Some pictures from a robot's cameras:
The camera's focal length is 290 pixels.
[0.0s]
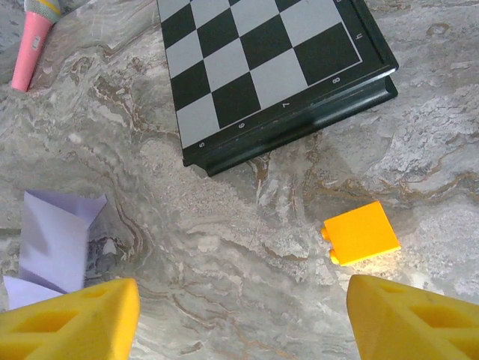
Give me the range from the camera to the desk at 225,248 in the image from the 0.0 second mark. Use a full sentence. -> By my estimate, the desk at 225,248 in the image from the 0.0 second mark is 26.6 cm from the camera.
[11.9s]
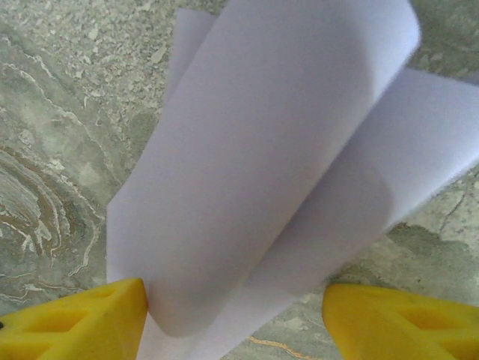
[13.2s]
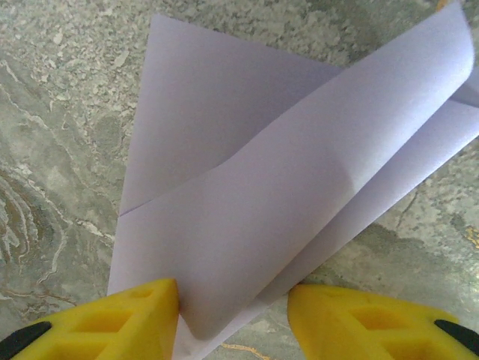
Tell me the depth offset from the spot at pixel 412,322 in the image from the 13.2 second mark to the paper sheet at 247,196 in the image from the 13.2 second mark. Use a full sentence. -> Measured from the camera, the paper sheet at 247,196 in the image from the 13.2 second mark sits behind the spot at pixel 412,322 in the image from the 13.2 second mark by 2.1 cm.
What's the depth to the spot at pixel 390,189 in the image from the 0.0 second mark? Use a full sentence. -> Relative to the camera, the spot at pixel 390,189 in the image from the 0.0 second mark sits at a depth of 21.6 cm.
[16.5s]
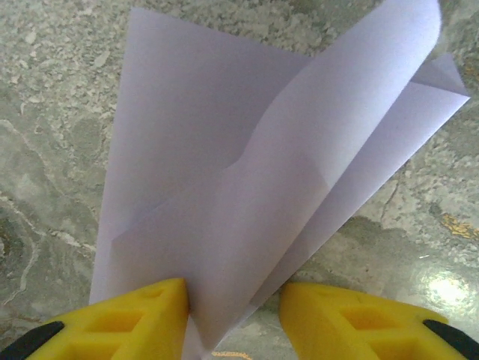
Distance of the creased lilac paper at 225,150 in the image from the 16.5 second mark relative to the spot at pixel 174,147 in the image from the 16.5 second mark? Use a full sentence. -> The real-world distance between the spot at pixel 174,147 in the image from the 16.5 second mark and the creased lilac paper at 225,150 in the image from the 16.5 second mark is approximately 1.5 cm.
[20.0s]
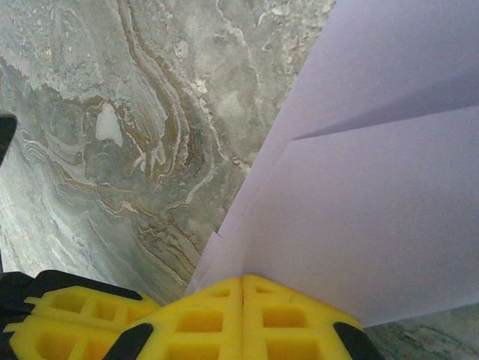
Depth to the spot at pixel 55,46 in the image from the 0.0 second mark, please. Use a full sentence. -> Along the camera's viewing axis, the spot at pixel 55,46 in the image from the 0.0 second mark is 50.3 cm out.
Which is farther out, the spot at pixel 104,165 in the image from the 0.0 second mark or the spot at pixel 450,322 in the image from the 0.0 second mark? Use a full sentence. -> Between the spot at pixel 104,165 in the image from the 0.0 second mark and the spot at pixel 450,322 in the image from the 0.0 second mark, the object deeper in the scene is the spot at pixel 104,165 in the image from the 0.0 second mark.
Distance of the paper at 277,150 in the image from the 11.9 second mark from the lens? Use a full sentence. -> The image puts the paper at 277,150 in the image from the 11.9 second mark at a depth of 7.7 cm.
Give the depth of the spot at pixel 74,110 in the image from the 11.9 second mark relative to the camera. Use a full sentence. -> The depth of the spot at pixel 74,110 in the image from the 11.9 second mark is 9.8 cm.
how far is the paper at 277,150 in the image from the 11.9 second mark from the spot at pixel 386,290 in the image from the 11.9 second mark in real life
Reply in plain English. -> Straight-line distance, the spot at pixel 386,290 in the image from the 11.9 second mark to the paper at 277,150 in the image from the 11.9 second mark: 4.8 cm.
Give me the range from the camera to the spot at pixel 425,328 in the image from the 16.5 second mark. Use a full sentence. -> The distance between the lens and the spot at pixel 425,328 in the image from the 16.5 second mark is 5.9 cm.
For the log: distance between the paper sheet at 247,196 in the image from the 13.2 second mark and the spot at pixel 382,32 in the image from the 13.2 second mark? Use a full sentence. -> The direct distance between the paper sheet at 247,196 in the image from the 13.2 second mark and the spot at pixel 382,32 in the image from the 13.2 second mark works out to 5.2 cm.
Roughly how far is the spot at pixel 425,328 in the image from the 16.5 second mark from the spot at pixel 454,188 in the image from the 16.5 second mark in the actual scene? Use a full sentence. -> The segment joining the spot at pixel 425,328 in the image from the 16.5 second mark and the spot at pixel 454,188 in the image from the 16.5 second mark has a length of 3.7 cm.
